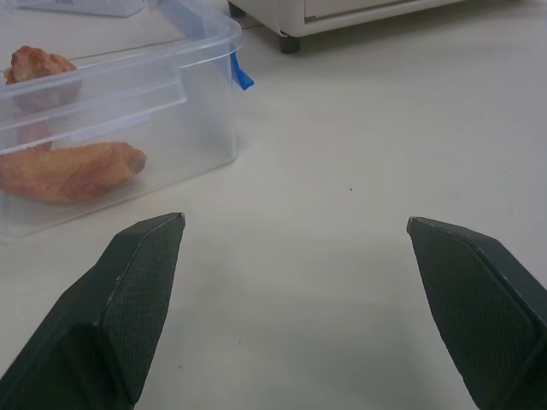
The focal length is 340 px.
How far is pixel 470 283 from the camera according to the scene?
0.071 metres

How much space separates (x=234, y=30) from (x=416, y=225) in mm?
107

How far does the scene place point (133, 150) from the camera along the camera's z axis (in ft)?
0.484

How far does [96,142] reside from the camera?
139 millimetres

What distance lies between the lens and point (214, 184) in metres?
0.163

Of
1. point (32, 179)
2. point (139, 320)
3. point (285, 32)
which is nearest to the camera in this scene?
point (139, 320)

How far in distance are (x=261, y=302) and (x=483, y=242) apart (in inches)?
2.58

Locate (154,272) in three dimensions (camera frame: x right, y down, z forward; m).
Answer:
(-0.027, 0.015, 0.076)

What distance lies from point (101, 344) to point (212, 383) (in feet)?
0.148

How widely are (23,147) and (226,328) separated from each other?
4.16 inches

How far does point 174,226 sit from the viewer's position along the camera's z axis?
0.312 feet

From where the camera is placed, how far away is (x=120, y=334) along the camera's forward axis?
61 mm

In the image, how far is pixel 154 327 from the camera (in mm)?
76

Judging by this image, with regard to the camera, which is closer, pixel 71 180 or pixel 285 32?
pixel 71 180

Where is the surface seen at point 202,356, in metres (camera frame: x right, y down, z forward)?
(-0.020, 0.043, 0.096)

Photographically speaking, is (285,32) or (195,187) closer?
(195,187)

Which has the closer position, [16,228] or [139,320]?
[139,320]

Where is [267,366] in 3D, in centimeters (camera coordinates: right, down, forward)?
(-0.2, 4.6, 9.6)

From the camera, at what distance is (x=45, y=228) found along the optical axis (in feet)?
0.497

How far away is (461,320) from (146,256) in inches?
2.76

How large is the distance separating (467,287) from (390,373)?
1.33 inches

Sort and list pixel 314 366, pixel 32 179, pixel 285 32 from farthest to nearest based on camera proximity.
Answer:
pixel 285 32, pixel 32 179, pixel 314 366

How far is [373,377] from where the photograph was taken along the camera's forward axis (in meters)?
0.089
